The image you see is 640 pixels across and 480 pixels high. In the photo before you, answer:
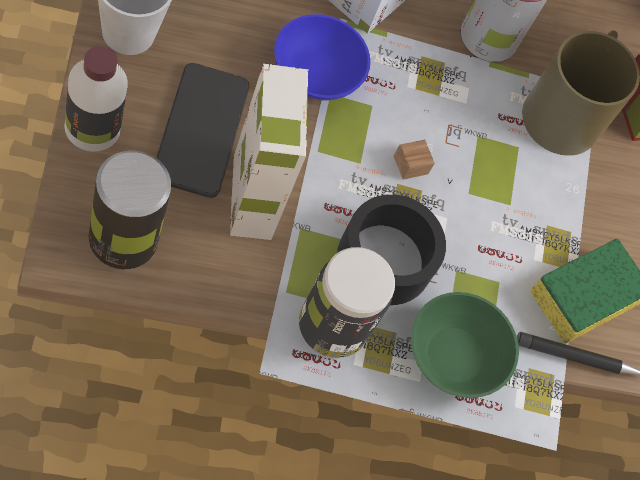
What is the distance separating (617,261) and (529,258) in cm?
8.8

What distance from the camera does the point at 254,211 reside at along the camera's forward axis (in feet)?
4.198

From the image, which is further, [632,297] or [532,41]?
[532,41]

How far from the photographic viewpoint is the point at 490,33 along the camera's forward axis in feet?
4.713

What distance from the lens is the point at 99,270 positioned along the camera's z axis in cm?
128.4

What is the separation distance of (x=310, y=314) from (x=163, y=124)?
263 mm

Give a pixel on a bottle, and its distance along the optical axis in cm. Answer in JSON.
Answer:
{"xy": [95, 100], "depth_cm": 125.6}

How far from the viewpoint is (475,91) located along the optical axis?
4.798 feet

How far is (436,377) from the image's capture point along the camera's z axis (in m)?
1.299

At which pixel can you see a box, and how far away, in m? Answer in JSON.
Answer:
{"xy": [269, 151], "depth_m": 1.177}

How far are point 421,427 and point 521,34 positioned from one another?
0.883 metres

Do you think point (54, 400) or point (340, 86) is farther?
point (54, 400)

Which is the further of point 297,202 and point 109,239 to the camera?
point 297,202

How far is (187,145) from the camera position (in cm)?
135.2

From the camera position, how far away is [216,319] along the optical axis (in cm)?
128.8

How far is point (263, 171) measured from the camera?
3.966ft

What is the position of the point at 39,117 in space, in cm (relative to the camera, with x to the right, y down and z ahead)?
(-46.5, -20.3, 224.8)

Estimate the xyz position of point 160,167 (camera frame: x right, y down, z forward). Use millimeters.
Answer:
(-142, -64, 1206)

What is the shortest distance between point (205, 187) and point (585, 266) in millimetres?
386
